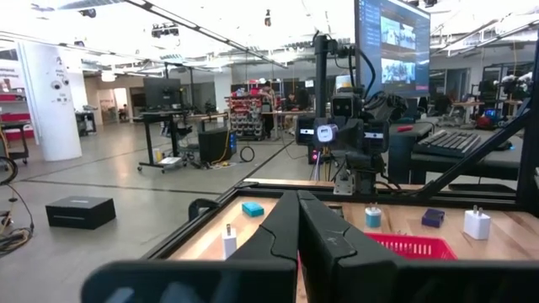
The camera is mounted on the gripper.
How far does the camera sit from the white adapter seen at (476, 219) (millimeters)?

521 mm

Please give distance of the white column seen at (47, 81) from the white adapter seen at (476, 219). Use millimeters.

5719 mm

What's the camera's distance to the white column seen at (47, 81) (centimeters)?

436.6 cm

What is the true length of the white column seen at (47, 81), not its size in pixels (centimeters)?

185.2 cm

